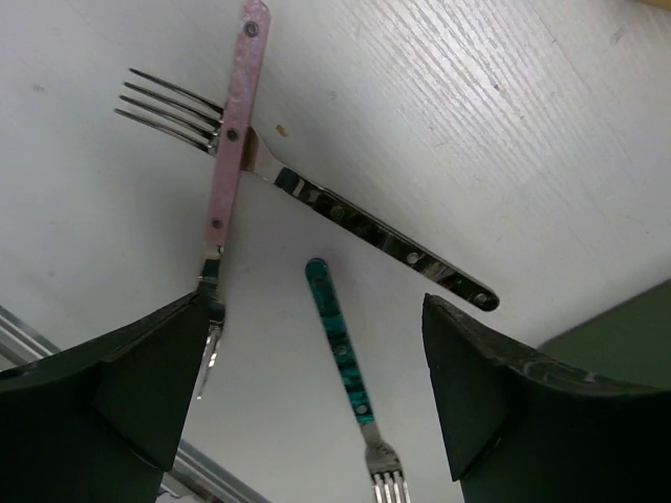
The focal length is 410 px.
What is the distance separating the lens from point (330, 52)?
0.604 ft

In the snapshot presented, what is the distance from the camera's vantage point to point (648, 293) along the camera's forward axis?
0.223 meters

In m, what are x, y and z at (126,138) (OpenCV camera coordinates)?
(-0.102, -0.059, 0.206)

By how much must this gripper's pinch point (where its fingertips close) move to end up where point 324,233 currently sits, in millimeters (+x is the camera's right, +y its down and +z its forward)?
(4, -29, 72)

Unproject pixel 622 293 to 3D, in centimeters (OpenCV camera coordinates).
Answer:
(16.4, 2.1, 22.6)

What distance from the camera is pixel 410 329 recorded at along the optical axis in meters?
0.244

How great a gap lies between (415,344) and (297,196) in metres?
0.115

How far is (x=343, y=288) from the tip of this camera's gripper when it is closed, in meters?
0.087

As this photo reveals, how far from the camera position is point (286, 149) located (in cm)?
20.3

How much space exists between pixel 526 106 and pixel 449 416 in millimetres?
148

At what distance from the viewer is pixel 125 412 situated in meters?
0.089

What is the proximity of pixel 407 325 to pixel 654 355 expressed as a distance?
0.120 metres

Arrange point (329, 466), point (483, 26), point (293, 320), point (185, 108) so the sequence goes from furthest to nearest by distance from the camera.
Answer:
point (329, 466), point (293, 320), point (185, 108), point (483, 26)

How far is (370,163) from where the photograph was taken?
8.04 inches

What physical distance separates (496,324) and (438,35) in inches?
6.20

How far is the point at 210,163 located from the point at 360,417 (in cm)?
18.0

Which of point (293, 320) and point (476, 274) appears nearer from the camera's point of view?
point (476, 274)

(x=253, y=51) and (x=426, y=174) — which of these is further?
(x=426, y=174)

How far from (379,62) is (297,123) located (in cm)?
4.6

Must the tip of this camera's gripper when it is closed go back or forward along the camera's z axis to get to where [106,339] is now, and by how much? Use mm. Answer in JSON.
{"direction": "back", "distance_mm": 53}

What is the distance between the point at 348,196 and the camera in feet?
0.695

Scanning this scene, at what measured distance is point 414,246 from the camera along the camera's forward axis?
0.700 ft

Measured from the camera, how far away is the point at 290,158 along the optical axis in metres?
0.205

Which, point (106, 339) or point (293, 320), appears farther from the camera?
point (293, 320)

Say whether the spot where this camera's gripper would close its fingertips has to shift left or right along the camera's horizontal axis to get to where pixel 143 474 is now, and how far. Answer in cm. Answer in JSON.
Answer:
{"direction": "left", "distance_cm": 3.9}

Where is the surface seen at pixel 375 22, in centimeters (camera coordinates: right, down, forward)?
(2.1, -10.2, 17.8)

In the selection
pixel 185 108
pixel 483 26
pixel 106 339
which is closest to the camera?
pixel 106 339
